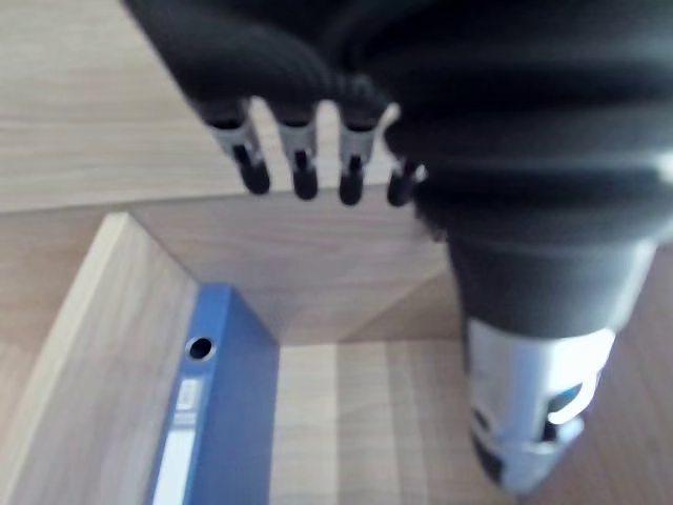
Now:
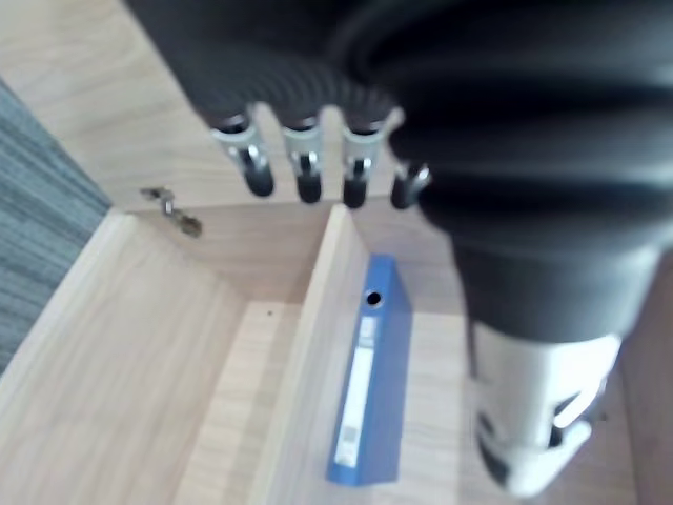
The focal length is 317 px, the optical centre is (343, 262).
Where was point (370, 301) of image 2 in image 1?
[198, 352]
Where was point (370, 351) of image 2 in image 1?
[190, 433]
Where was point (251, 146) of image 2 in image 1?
on the gripper
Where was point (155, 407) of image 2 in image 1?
out of view
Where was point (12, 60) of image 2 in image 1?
out of view
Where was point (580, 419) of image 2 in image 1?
on the gripper
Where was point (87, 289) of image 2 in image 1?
out of view
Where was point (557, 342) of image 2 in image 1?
on the gripper
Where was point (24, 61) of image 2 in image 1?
out of view
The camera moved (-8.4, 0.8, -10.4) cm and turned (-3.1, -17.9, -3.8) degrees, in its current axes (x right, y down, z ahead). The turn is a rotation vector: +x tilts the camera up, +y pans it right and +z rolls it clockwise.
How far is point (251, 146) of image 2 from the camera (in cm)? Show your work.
Same point in image 1: it moves with the camera, so can't triangulate
Depth by eye ≈ 10.6 cm
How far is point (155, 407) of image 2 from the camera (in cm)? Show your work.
Same point in image 1: out of view, so can't triangulate
Depth by eye ≈ 57.8 cm
